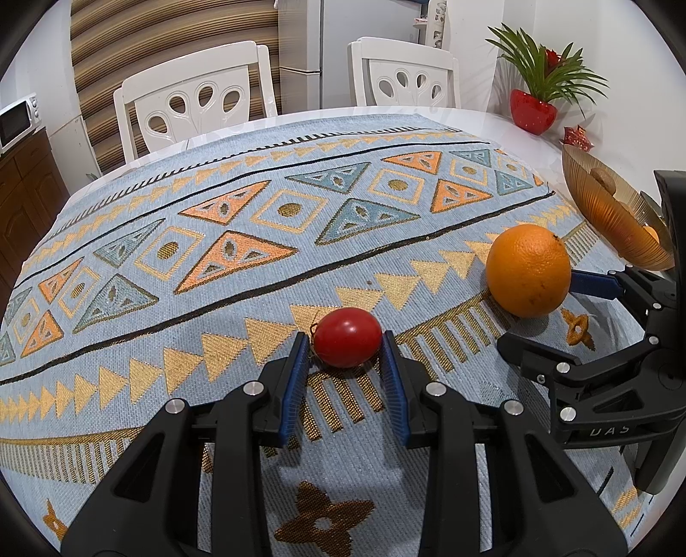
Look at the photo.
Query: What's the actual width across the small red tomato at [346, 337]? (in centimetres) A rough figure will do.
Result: approximately 3 centimetres
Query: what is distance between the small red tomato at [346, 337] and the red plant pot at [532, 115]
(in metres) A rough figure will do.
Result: approximately 0.81 metres
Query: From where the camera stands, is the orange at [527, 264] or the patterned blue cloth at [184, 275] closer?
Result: the orange
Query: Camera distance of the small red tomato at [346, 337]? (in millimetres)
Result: approximately 109 millimetres
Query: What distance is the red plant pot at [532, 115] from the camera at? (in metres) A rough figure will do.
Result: approximately 0.50 metres
